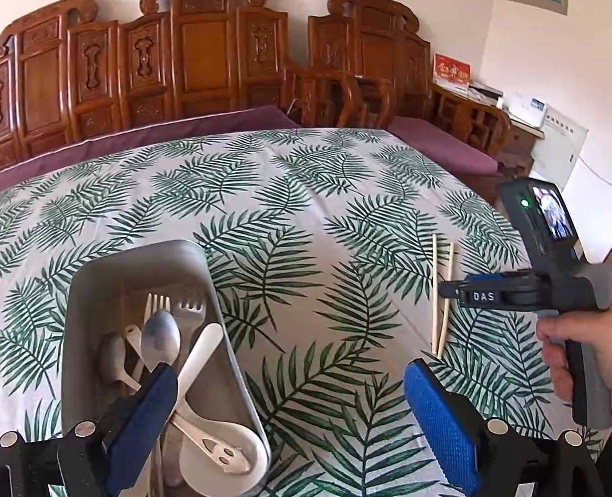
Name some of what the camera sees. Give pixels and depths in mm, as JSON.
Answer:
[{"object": "carved wooden bench", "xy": [202, 55], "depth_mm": 1012}, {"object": "metal spoon", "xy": [159, 336], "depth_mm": 189}, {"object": "chopsticks", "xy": [435, 260], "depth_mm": 356}, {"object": "grey tray", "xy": [193, 253], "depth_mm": 252}]

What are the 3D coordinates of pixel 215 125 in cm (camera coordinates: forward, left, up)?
(99.6, 31.4, 44.6)

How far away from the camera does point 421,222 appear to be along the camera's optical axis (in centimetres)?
42.2

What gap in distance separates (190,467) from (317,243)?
0.877 feet

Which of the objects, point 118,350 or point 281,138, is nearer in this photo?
point 118,350

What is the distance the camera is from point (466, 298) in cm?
23.4

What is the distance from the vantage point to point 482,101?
141.5cm

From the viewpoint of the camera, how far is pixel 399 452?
180mm

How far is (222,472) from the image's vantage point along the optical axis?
0.146 meters

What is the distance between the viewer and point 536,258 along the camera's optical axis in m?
0.180

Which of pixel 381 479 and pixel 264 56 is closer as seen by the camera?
pixel 381 479

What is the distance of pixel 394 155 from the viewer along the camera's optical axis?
2.058 ft

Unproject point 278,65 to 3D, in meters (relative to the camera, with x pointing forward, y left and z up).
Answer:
(1.146, 0.106, 0.793)

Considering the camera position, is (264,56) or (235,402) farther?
(264,56)

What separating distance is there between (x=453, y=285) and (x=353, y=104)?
2.143ft

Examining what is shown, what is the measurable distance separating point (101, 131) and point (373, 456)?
1341 mm

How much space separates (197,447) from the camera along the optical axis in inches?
6.20

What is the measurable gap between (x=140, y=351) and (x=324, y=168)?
419 mm
